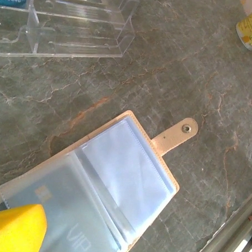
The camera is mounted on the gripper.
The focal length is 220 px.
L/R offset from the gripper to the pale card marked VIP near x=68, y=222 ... 0.061 m to the left
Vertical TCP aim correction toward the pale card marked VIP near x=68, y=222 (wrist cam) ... down
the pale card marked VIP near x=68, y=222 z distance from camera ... 0.161 m
